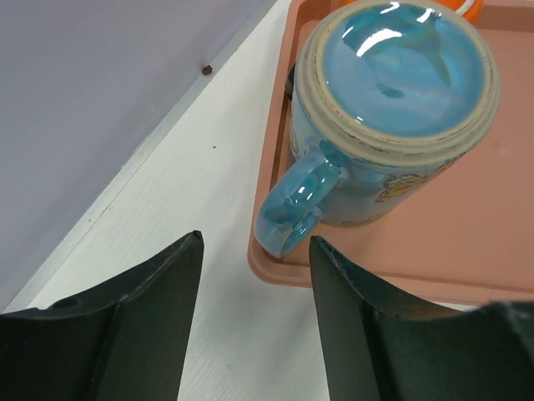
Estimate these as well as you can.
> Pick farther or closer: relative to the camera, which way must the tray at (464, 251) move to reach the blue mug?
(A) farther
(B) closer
B
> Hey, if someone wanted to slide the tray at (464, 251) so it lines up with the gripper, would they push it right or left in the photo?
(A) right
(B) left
B
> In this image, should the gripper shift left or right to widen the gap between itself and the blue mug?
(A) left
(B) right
A
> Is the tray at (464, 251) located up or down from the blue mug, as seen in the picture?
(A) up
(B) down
B
